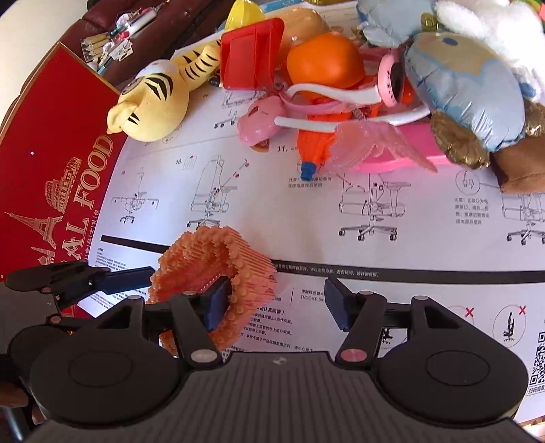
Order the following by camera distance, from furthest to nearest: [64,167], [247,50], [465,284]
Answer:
[64,167] → [247,50] → [465,284]

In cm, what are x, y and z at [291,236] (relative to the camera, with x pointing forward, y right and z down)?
(19.9, 0.9, 1.2)

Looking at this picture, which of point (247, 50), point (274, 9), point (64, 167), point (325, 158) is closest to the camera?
point (325, 158)

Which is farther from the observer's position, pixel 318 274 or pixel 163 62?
pixel 163 62

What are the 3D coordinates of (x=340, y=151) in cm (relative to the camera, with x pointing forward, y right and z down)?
(12.9, 3.2, -3.6)

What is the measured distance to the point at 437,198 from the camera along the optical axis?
16.2 centimetres

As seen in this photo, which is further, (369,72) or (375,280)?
(369,72)

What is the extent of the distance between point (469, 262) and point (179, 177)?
29.4 cm

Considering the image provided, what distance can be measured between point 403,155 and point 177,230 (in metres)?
0.218

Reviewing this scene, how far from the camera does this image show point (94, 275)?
160mm

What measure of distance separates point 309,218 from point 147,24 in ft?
5.553

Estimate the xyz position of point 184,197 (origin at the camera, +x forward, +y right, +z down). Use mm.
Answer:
(261, -102, -25)

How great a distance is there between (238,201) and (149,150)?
198 millimetres

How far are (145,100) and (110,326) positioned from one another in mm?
267

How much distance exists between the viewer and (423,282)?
14.9 cm

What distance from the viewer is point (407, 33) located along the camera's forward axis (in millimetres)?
125

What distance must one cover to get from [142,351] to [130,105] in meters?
0.283

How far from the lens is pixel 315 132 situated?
7.60 inches

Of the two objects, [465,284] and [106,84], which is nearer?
[465,284]

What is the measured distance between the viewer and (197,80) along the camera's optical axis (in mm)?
279

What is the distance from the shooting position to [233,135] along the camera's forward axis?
0.864 feet

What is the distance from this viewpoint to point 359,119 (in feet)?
0.536

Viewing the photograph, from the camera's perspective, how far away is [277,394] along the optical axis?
0.044 m
